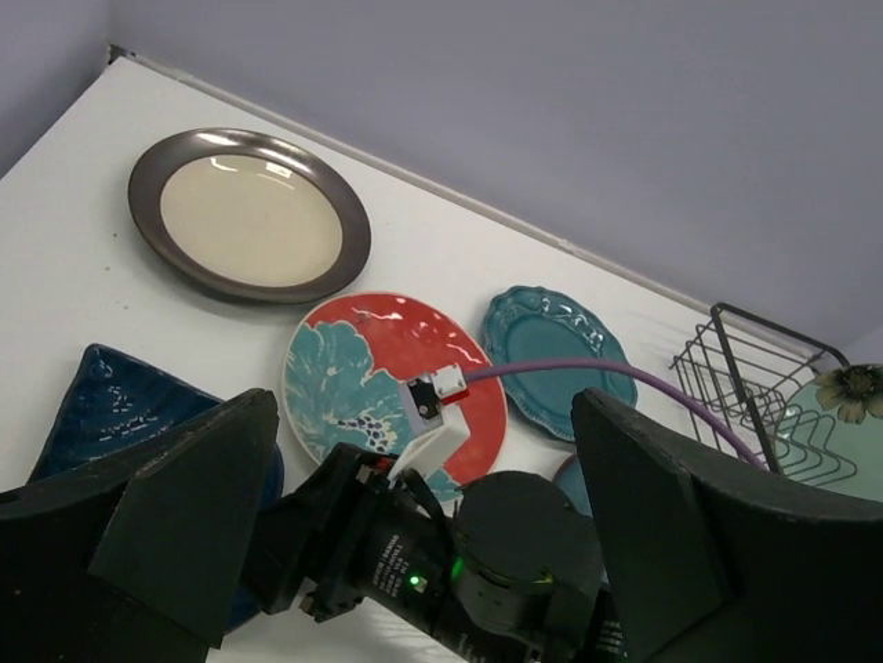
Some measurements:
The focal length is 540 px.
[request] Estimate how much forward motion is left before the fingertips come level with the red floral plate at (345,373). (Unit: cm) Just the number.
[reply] 19.7
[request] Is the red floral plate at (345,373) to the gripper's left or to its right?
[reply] left
